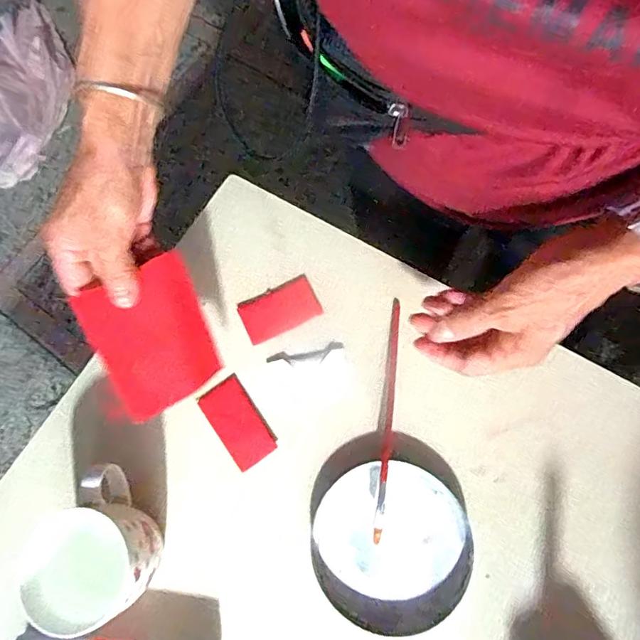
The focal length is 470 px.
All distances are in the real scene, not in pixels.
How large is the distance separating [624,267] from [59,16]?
1690 mm

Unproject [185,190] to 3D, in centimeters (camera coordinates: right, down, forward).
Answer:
(-14.0, -13.4, 49.5)

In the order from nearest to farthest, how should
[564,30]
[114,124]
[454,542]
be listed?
1. [564,30]
2. [114,124]
3. [454,542]

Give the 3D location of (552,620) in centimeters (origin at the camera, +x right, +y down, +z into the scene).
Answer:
(17.9, 23.1, 36.5)

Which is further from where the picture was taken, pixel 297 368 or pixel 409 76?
pixel 297 368

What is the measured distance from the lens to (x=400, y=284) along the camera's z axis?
1.508 ft

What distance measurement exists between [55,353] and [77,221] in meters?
0.954

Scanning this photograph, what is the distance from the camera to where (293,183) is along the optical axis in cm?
51.8

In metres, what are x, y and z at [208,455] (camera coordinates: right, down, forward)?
(-0.108, 0.131, 0.460)

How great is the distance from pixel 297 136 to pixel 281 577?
42.3 centimetres

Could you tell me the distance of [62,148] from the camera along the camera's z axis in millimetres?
1299

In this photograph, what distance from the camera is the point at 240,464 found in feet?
1.376

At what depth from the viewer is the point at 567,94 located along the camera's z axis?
244 millimetres

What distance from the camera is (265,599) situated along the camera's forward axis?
1.273ft

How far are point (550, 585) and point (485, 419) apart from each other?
134 millimetres

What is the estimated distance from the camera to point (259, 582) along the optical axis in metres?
0.394

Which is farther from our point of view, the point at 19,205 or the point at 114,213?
the point at 19,205

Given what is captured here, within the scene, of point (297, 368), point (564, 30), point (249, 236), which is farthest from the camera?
point (249, 236)

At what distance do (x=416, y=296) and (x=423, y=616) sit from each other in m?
0.266

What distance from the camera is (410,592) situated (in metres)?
0.380

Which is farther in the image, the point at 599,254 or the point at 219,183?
the point at 219,183

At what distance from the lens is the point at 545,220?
0.358 m

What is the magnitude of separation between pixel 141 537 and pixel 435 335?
0.271 m
